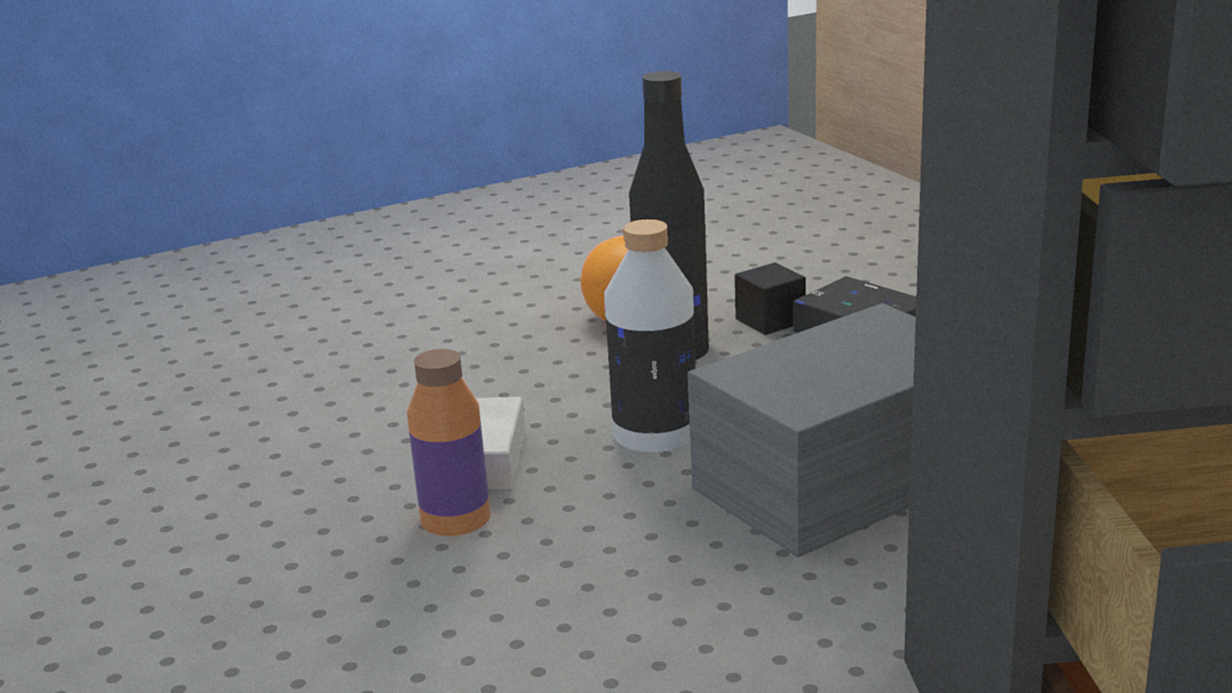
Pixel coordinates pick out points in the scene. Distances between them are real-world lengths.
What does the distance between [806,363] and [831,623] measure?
0.621 feet

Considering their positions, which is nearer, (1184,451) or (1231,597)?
(1231,597)

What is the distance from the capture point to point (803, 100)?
16.933ft

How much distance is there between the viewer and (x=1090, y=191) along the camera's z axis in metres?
0.716

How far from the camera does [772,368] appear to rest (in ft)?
3.205

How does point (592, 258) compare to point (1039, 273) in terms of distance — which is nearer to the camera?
point (1039, 273)

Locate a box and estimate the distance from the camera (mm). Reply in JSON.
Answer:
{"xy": [809, 429], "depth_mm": 899}

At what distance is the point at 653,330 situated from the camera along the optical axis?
40.46 inches

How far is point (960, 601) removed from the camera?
71.1cm

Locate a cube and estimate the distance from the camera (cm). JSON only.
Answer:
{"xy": [767, 297], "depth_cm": 122.8}

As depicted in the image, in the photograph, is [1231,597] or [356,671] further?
[356,671]

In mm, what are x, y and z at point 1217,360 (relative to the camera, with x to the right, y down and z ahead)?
(235, 5, 577)

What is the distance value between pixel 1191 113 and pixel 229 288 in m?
1.078

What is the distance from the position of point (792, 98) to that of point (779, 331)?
13.367 feet

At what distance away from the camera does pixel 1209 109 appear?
484mm

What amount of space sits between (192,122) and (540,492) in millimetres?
668

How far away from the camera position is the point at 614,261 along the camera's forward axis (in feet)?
4.053

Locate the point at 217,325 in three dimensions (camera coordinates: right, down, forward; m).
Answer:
(-0.357, -0.019, 1.324)

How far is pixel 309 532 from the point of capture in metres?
0.992
